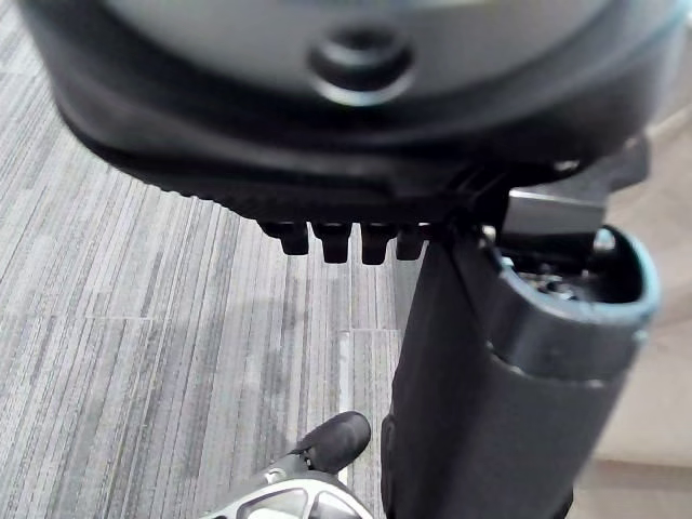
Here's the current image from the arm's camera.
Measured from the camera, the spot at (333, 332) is 25 inches away.
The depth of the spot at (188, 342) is 23 inches.
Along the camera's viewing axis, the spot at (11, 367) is 21 inches out.
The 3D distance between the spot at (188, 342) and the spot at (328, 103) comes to 25 inches.
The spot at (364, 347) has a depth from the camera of 25 inches.
